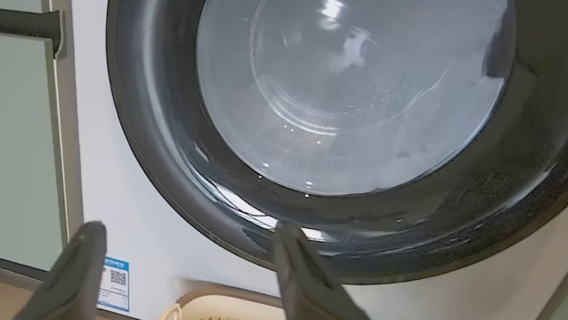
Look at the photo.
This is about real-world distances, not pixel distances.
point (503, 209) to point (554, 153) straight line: 0.07 m
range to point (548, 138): 0.43 m
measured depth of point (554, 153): 0.43 m
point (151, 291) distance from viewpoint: 0.65 m
